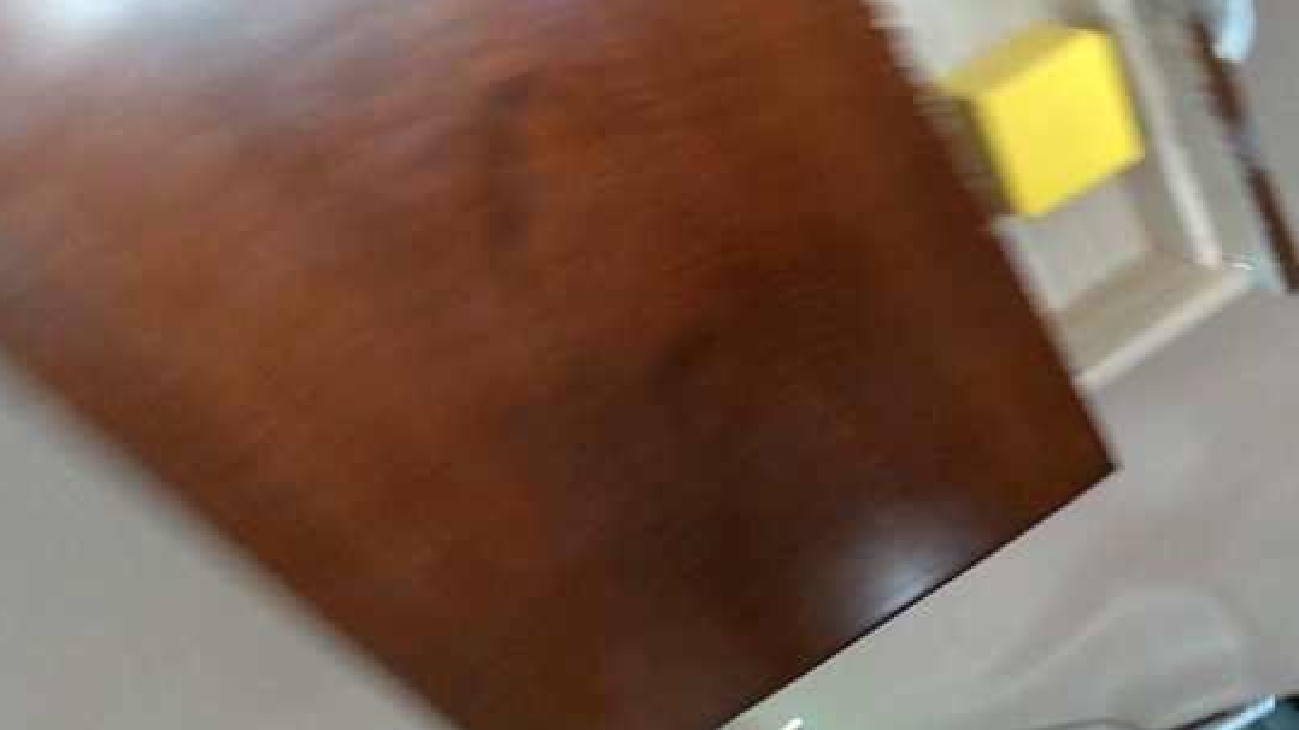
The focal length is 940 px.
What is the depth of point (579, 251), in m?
0.269
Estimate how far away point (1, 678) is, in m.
0.512
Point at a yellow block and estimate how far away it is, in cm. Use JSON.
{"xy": [1044, 97], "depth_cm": 32.2}
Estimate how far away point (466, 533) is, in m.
0.300
